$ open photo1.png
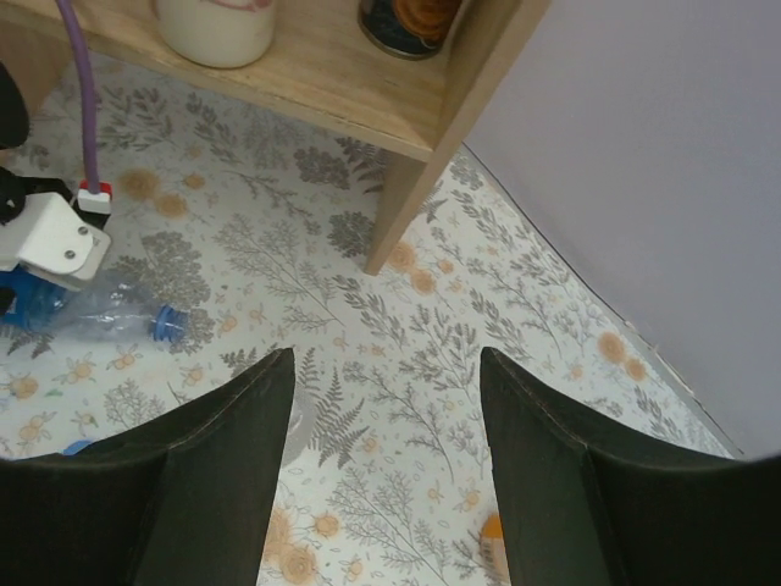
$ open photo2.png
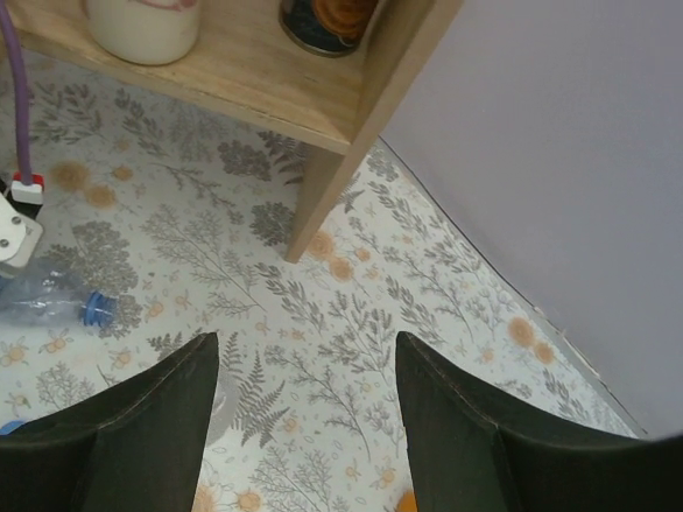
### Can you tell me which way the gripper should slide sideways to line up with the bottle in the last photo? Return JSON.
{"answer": "left"}

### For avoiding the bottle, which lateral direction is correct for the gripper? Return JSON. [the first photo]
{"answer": "right"}

